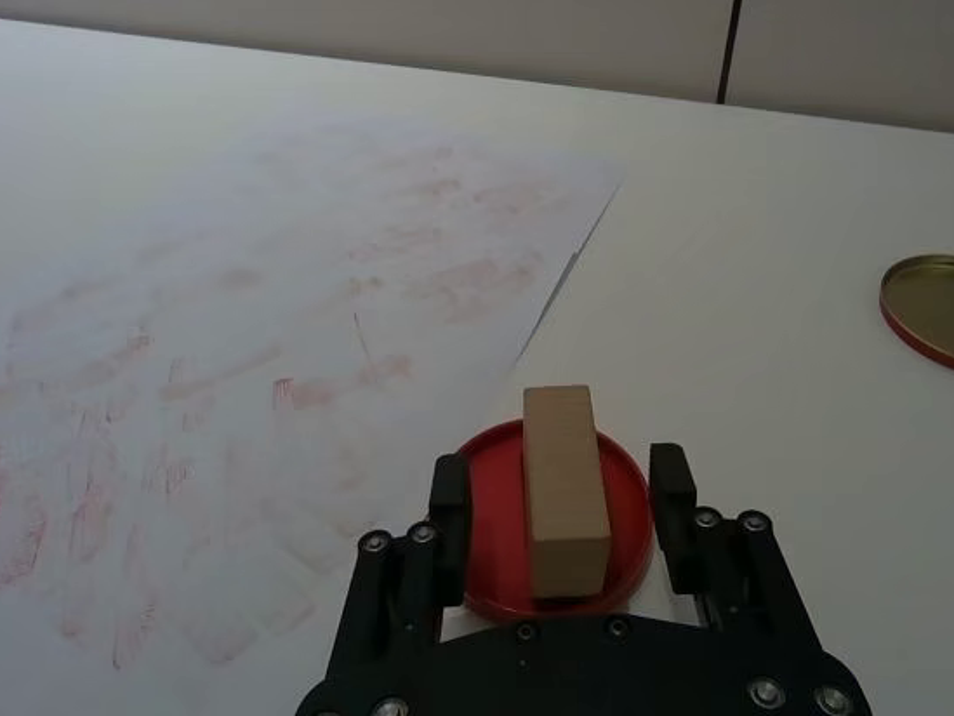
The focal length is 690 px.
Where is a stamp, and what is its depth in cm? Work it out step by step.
Pixel: (562, 490)
Endpoints: (558, 387), (574, 598)
Size in pixels = sqrt((574 - 558)^2 + (598 - 387)^2) = 212 px
Actual size: about 5.2 cm
Depth = focal length * actual size / size in pixels = 690 * 5.2 / 212 = 16.9 cm
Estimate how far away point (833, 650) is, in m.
0.18
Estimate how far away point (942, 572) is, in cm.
19.3
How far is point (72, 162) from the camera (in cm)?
35.2
